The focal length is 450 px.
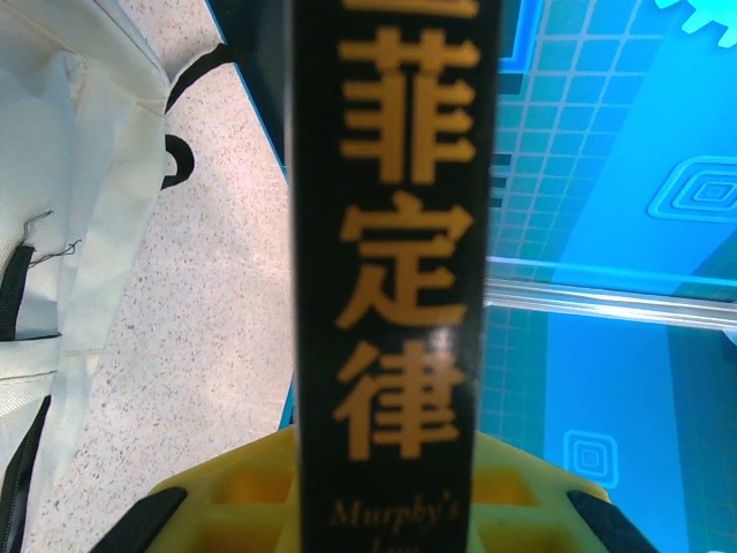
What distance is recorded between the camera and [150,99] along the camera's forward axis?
0.891 feet

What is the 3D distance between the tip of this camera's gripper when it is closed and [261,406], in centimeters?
57.2

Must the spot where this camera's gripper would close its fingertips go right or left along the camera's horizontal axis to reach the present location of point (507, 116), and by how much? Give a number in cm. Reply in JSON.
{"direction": "right", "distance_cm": 15.0}

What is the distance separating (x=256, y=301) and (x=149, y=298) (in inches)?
7.99

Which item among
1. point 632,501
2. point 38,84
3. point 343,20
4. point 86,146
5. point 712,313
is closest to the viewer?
point 343,20

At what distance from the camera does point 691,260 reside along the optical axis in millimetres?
645

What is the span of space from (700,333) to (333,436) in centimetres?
87.9

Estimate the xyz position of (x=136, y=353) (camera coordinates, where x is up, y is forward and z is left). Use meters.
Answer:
(-0.063, 0.366, 0.191)

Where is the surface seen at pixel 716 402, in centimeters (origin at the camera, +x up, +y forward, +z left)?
(-19.3, 67.6, -53.1)

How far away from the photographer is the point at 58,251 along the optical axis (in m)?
0.236

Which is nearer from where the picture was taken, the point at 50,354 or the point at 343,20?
the point at 343,20

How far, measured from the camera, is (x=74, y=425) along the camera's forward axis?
11.97 inches

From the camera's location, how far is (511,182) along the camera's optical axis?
0.579m

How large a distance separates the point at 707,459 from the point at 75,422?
790 millimetres

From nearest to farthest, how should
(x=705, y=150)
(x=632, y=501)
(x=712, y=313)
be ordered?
(x=705, y=150) → (x=632, y=501) → (x=712, y=313)

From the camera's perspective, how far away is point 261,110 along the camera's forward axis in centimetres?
53.4

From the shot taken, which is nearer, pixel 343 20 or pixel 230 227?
pixel 343 20

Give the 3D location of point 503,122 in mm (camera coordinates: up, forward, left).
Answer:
(170, 496, -150)

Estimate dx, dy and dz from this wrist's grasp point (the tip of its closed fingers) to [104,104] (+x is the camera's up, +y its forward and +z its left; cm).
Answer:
(13.1, 15.6, 15.0)

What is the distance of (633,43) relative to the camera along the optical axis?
1.281 ft

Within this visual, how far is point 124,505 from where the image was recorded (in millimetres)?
371

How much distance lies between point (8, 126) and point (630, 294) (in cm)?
81.6

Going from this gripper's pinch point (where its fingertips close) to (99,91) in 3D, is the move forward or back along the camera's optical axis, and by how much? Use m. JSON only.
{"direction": "forward", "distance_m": 0.149}

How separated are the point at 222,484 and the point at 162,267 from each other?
0.360m

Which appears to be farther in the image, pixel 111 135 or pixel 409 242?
pixel 111 135

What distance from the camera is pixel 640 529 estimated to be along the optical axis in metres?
0.621

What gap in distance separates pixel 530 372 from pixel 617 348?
15.1 cm
